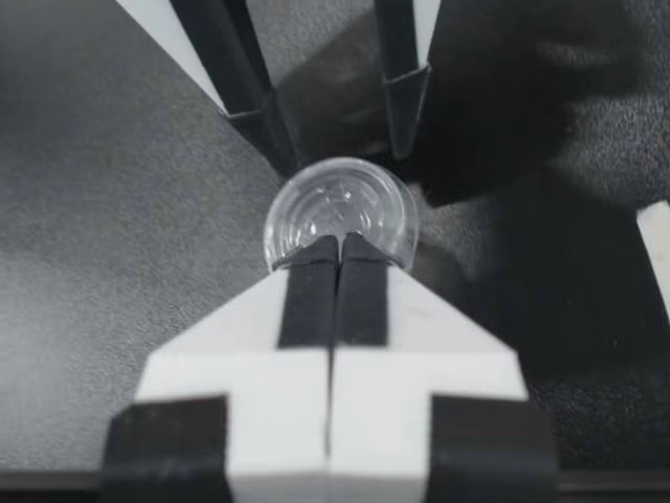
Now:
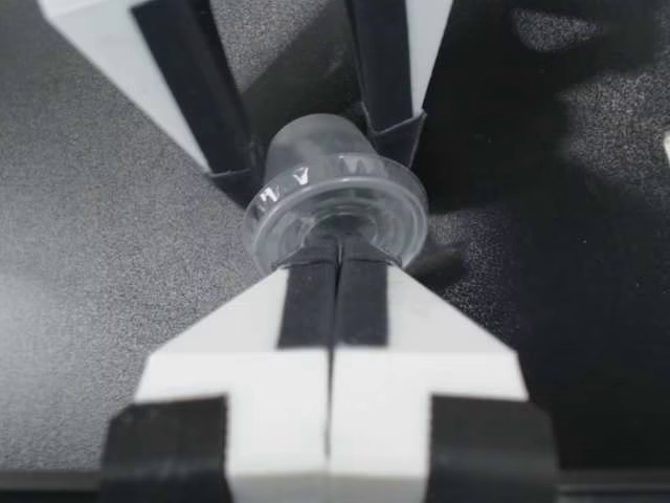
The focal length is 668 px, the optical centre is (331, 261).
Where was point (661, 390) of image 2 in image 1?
[636, 435]
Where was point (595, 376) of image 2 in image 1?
[579, 423]
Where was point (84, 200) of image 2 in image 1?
[129, 263]
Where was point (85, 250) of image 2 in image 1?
[129, 307]
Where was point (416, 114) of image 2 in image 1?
moved
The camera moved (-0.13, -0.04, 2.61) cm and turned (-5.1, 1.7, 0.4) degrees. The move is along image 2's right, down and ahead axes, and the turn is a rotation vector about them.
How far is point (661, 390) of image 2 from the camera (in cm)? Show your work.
In image 1: (636, 435)
Lens distortion: small
Without the rotation = (636, 435) rotated by (5.1, -1.7, -0.4) degrees = (608, 369)
Parallax in x = 608 − 661 = -53 px
Pixels from centre = 608 − 331 = 277 px
Depth = (focal length × move right − pixels from centre × move ahead) / parallax = (668 × (-0.13) − 277 × 2.61) / (-53) = (-86.84 − 722.97) / (-53) = -809.81 / (-53) = 15.3 cm
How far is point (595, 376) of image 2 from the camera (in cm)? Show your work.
In image 1: (579, 423)
Lens distortion: small
Without the rotation = (579, 423) rotated by (5.1, -1.7, -0.4) degrees = (554, 358)
Parallax in x = 554 − 595 = -41 px
Pixels from centre = 554 − 331 = 223 px
Depth = (focal length × move right − pixels from centre × move ahead) / parallax = (668 × (-0.13) − 223 × 2.61) / (-41) = (-86.84 − 582.03) / (-41) = -668.87 / (-41) = 16.3 cm
